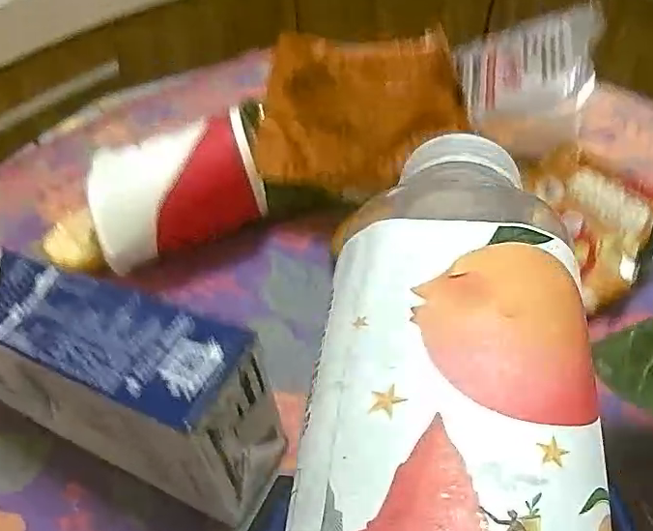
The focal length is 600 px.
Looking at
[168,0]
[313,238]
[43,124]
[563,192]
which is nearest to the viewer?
[563,192]

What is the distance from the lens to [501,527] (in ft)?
0.266

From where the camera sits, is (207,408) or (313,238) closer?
(207,408)

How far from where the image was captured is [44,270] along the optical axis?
0.652 feet

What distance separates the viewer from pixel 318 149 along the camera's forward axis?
0.882ft

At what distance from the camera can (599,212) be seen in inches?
9.58

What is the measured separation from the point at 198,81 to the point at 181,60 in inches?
3.84

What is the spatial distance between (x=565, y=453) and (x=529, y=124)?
206 mm

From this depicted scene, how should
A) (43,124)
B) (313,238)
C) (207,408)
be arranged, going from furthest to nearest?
1. (43,124)
2. (313,238)
3. (207,408)

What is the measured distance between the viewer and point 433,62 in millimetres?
261

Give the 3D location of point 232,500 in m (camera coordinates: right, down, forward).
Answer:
(-0.031, 0.070, 0.170)

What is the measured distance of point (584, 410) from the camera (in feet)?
0.331

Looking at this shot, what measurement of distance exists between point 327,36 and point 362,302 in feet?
1.991

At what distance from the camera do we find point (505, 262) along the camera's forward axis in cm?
12.0

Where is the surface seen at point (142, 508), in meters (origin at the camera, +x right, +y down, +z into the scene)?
(-0.066, 0.079, 0.183)

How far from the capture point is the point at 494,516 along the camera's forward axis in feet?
0.270

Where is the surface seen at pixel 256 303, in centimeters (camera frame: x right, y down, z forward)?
(-3.0, 1.6, 25.3)

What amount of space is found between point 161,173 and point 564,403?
20.0 cm

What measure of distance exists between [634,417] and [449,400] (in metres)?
0.130

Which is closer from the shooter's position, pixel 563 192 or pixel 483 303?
pixel 483 303

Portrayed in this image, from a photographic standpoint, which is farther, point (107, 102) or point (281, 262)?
point (107, 102)

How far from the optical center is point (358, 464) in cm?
9.4

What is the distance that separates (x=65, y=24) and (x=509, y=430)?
47.0cm
